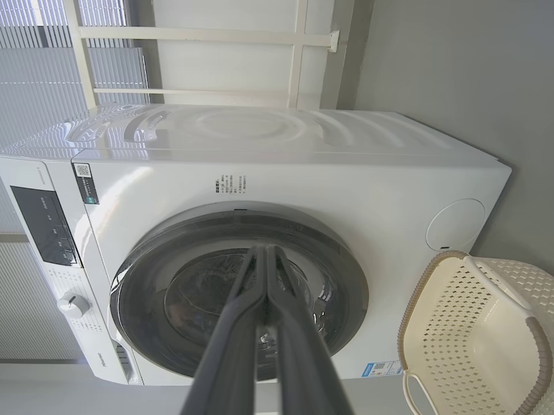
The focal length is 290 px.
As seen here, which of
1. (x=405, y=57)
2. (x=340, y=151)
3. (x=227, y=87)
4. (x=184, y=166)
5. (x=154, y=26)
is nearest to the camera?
(x=184, y=166)

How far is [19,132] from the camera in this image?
109.5 cm

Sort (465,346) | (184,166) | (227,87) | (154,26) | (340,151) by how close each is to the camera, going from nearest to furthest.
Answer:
(184,166)
(340,151)
(465,346)
(154,26)
(227,87)

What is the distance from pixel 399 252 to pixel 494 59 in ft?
1.243

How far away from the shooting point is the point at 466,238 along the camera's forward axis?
506mm

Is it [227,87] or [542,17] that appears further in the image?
[227,87]

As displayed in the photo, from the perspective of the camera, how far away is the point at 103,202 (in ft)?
1.324

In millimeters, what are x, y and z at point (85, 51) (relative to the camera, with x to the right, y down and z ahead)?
(-679, -557, 946)

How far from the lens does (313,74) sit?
1138 mm

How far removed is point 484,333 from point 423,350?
11.1 centimetres

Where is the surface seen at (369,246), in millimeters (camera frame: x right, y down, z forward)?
(157, 68, 494)

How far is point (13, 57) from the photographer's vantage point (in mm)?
970

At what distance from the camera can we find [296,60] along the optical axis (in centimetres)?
104.6

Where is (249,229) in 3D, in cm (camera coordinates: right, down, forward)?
(-3.9, 3.2, 40.0)

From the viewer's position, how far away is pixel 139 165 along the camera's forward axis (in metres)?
0.383

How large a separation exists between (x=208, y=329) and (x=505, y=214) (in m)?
0.587

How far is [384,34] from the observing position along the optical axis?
87.7cm

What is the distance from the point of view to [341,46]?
101.0 centimetres

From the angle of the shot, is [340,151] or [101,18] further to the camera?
[101,18]

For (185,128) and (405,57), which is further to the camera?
(405,57)

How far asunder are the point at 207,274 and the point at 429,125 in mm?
598

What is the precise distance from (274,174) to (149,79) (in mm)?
942
